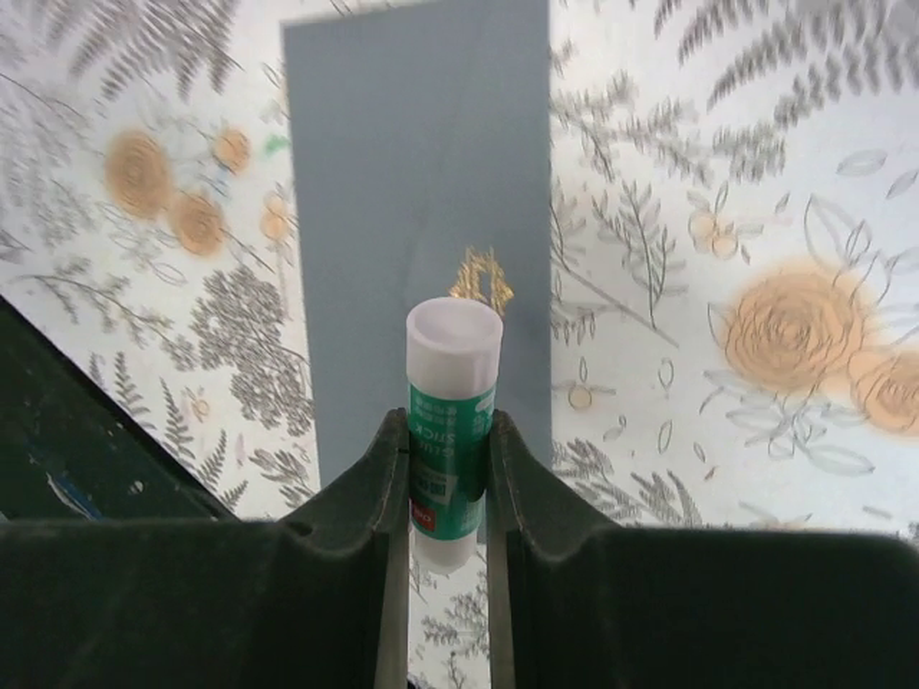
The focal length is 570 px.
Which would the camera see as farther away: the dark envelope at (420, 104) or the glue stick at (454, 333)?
the dark envelope
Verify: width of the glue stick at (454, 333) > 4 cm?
no
